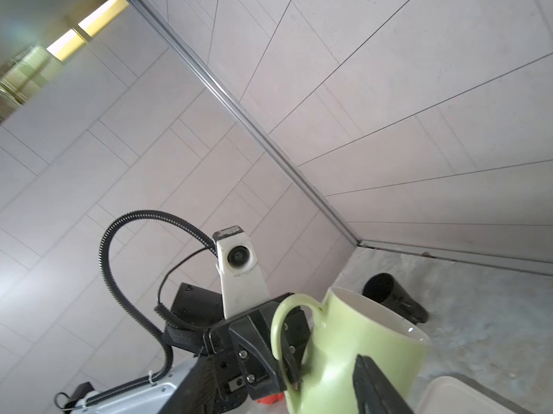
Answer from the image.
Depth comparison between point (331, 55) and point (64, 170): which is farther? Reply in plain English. Point (64, 170) sits farther back.
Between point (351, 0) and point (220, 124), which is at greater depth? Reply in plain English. Point (220, 124) sits farther back.
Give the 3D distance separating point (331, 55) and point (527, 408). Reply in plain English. They're about 564mm apart.
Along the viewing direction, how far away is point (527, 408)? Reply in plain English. Depth: 336mm.
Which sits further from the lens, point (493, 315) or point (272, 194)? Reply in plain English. That would be point (272, 194).
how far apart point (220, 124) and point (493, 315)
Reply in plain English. It's about 804mm.
